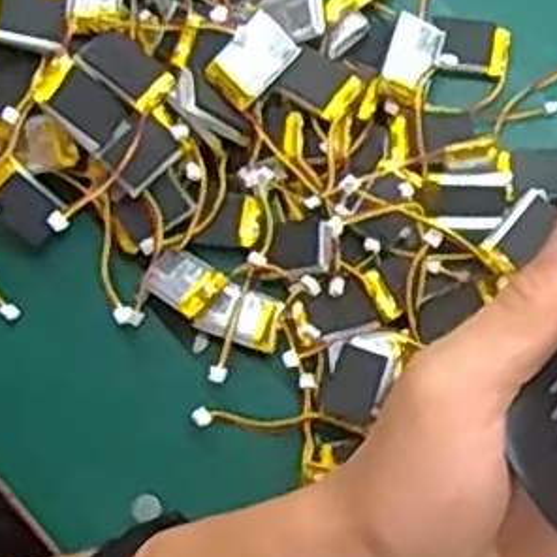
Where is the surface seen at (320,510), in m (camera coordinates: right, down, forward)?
(0.011, 0.061, 0.288)

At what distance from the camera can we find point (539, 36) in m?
0.429

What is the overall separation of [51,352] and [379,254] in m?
0.128

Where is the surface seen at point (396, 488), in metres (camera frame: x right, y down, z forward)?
(0.028, 0.050, 0.262)

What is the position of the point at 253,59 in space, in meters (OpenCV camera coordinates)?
(-0.009, -0.079, 0.405)

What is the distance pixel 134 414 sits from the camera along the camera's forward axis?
0.414 metres

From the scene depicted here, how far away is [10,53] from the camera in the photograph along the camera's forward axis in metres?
0.434

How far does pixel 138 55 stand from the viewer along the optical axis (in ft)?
1.352

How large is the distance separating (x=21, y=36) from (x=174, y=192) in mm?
82

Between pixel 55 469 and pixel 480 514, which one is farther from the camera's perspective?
pixel 55 469

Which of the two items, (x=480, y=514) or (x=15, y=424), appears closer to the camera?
(x=480, y=514)

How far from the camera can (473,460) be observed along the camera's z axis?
0.256 meters

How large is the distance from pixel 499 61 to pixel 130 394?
7.49 inches

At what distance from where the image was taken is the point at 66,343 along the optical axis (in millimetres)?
420

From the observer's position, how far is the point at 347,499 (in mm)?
280

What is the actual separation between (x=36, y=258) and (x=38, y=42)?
0.081 meters

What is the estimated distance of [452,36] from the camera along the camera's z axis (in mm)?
429

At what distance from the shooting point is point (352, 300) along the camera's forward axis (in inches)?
15.92

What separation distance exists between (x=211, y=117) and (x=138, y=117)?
27mm

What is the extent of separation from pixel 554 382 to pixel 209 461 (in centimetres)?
17.7
